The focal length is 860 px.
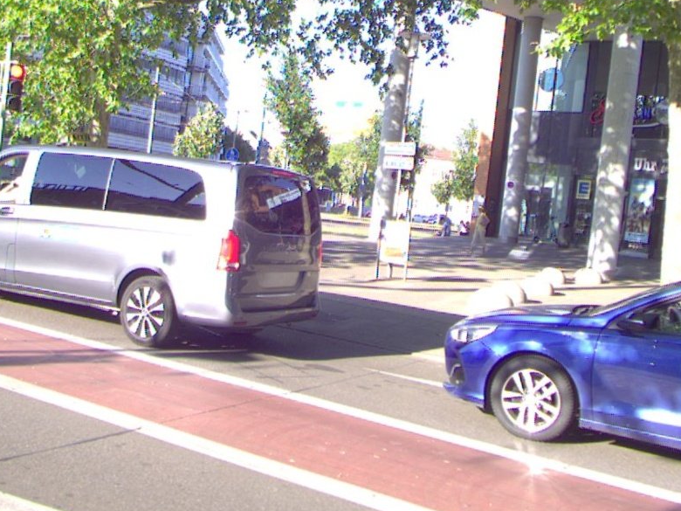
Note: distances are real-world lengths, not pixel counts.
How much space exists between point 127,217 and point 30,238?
51.0 inches

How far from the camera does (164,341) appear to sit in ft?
27.0

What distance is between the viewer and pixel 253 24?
2214cm

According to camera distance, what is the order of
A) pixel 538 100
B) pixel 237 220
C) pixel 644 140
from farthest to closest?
1. pixel 538 100
2. pixel 644 140
3. pixel 237 220

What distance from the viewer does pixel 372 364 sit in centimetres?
898

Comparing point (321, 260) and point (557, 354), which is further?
point (321, 260)

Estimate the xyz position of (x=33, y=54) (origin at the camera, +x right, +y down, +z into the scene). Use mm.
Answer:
(-7584, -4748, 20577)

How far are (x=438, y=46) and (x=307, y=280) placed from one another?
1588 cm

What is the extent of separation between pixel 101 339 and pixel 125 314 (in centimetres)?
40

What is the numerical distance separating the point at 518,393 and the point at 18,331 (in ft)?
15.7

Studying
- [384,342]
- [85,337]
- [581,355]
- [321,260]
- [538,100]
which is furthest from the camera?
[538,100]

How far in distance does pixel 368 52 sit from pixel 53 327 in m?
15.7

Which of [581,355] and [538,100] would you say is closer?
[581,355]

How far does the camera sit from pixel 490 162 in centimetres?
4161

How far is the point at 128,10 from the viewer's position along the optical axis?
19.0 metres

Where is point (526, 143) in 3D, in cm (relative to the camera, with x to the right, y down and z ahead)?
(788, -464, 3734)

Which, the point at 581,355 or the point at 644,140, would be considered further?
the point at 644,140

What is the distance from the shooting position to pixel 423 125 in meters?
46.4

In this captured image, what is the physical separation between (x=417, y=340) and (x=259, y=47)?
1089cm

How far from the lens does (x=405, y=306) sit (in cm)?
1374

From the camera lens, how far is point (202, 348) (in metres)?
8.63

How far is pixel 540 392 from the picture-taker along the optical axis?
6722 millimetres

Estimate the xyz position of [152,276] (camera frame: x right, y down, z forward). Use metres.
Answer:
(-1.91, 0.20, 8.62)
